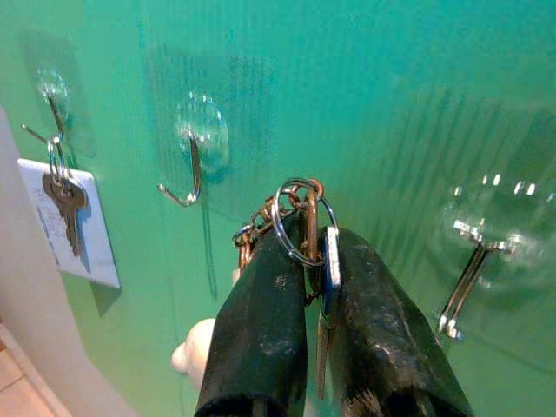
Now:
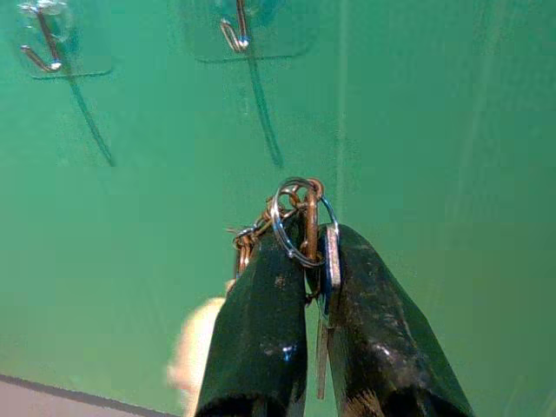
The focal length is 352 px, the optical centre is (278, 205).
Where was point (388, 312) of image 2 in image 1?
on the gripper
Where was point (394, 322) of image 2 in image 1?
on the gripper
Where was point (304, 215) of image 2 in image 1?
on the gripper
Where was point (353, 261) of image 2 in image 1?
on the gripper
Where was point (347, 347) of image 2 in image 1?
on the gripper
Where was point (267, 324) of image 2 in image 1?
on the gripper
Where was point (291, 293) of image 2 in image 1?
on the gripper
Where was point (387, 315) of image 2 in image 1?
on the gripper
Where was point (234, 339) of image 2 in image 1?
on the gripper
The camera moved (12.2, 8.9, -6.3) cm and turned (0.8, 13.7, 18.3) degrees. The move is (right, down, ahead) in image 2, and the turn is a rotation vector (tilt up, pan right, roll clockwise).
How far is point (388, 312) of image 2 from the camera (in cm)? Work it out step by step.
Same point in image 1: it moves with the camera, so can't triangulate
Estimated depth: about 6.5 cm
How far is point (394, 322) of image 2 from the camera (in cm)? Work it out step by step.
Same point in image 1: it moves with the camera, so can't triangulate
Estimated depth: about 6.3 cm
